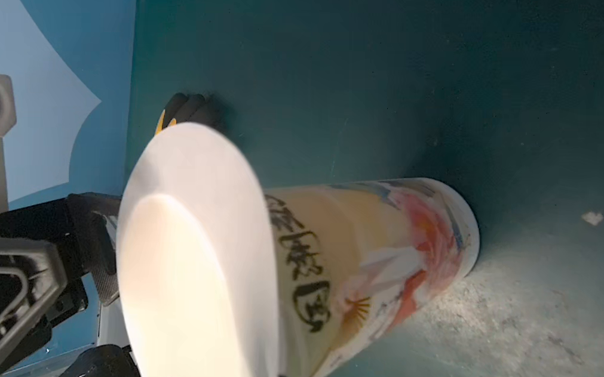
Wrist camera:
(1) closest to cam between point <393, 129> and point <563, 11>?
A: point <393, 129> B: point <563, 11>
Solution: B
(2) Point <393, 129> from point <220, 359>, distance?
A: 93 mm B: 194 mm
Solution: B
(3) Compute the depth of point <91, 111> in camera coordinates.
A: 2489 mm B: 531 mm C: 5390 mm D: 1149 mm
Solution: B
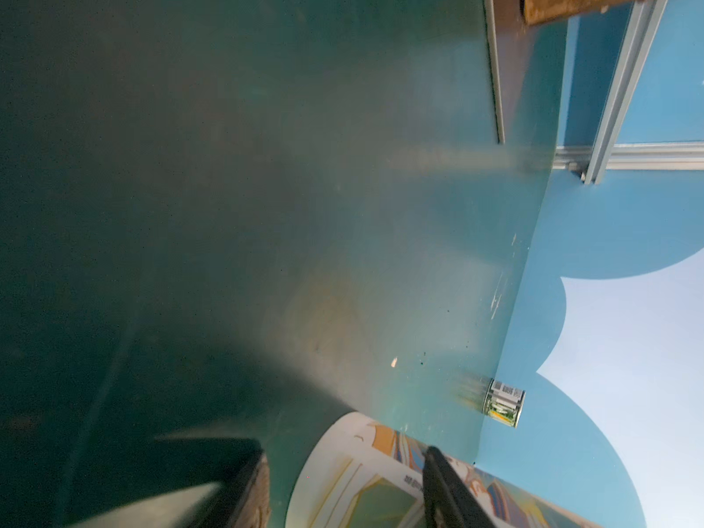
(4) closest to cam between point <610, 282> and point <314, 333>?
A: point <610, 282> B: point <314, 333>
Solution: B
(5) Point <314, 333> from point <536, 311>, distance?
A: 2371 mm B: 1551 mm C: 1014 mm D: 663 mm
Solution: D
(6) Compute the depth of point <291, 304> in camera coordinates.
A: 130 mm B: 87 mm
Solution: B
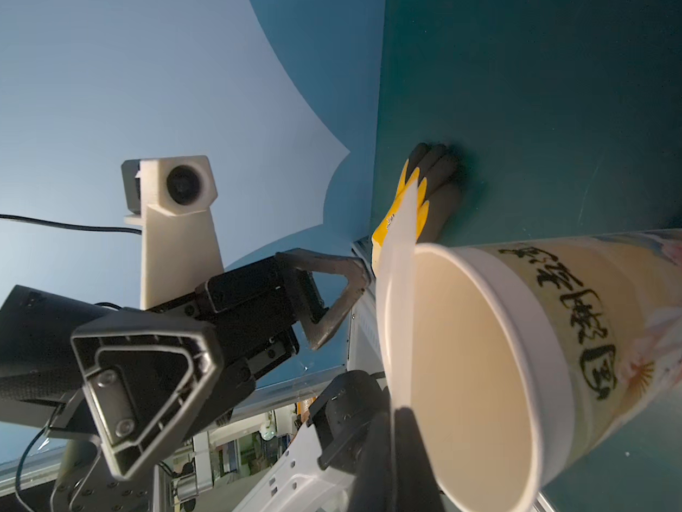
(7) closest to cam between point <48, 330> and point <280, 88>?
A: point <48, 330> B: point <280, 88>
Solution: A
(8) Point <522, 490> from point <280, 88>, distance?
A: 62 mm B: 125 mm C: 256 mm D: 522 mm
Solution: D
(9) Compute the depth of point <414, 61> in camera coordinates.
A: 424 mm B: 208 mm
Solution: A
